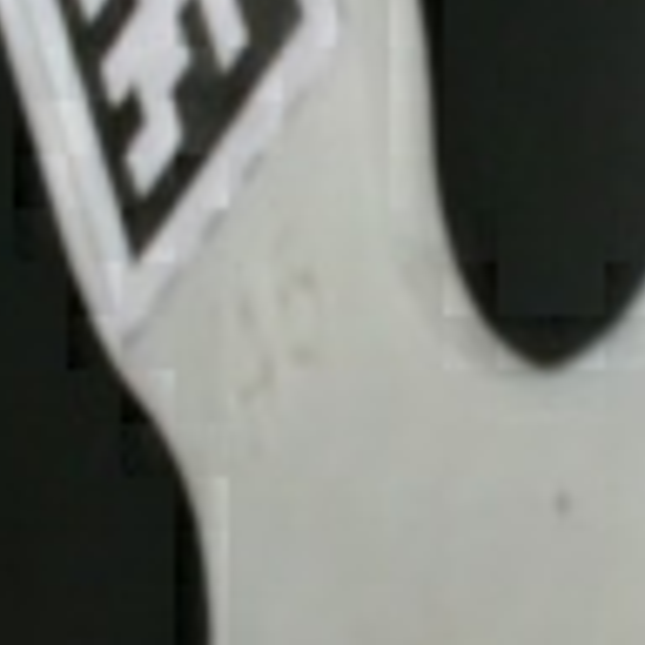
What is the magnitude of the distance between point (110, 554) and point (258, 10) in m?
0.05

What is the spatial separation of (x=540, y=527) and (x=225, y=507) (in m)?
0.03

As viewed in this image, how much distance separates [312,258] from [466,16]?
16 millimetres

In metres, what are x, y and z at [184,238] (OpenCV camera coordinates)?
(-0.011, -0.004, 0.089)

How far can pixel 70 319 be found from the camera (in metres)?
0.13

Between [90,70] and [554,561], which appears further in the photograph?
[90,70]

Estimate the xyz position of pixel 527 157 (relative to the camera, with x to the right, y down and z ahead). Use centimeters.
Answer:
(1.6, -0.7, 8.0)

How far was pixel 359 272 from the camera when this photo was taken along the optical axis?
81 millimetres

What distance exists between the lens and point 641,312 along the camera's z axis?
7.1cm

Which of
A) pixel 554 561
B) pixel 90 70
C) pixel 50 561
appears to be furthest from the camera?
pixel 50 561

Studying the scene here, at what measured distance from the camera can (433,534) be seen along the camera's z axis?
0.08 meters

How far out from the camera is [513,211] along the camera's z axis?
0.08 meters

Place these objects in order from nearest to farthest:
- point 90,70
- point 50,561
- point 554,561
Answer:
point 554,561 → point 90,70 → point 50,561

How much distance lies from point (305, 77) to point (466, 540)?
24 millimetres

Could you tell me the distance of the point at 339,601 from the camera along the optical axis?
0.08m

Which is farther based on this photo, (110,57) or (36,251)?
(36,251)

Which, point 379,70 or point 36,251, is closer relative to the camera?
point 379,70

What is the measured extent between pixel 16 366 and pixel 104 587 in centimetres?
1.8

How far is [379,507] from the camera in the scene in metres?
0.08

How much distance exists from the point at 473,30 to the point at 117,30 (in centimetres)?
3.0

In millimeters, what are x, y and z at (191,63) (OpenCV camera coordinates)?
(-11, -12, 89)

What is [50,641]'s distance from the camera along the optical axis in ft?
0.40

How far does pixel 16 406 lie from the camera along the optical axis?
126 millimetres
